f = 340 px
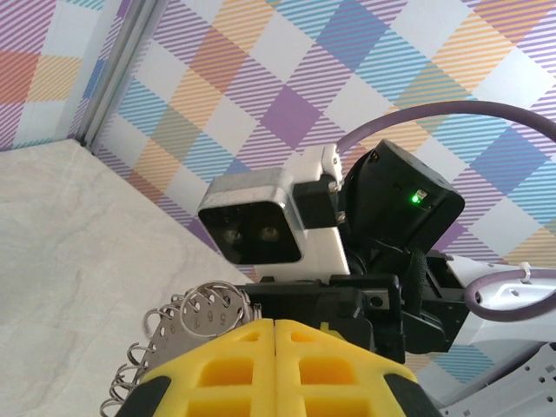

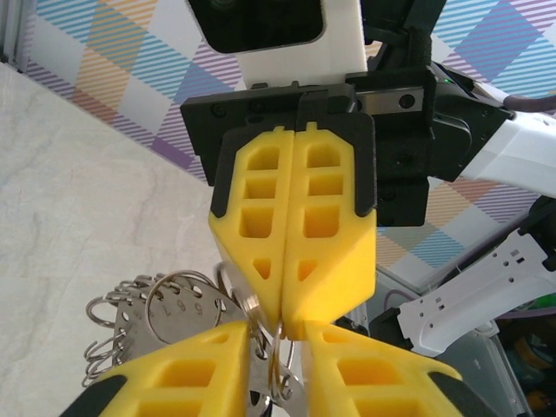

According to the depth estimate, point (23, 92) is 55.6 cm from the camera.
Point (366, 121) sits 11.2 cm from the camera.
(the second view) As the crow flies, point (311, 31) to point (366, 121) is 3.8 cm.
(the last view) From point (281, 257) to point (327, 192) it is 2.6 cm.
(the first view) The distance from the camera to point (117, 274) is 51.6 cm.
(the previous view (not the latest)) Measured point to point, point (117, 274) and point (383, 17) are 59.2 cm apart.
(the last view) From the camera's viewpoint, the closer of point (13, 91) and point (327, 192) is point (327, 192).
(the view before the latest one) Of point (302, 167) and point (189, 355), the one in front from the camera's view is point (189, 355).
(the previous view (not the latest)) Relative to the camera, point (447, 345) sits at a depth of 24.7 cm.
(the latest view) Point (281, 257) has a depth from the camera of 9.3 cm.
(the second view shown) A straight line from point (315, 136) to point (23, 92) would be 63.8 cm long.
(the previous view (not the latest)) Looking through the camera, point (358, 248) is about 23.0 cm away.
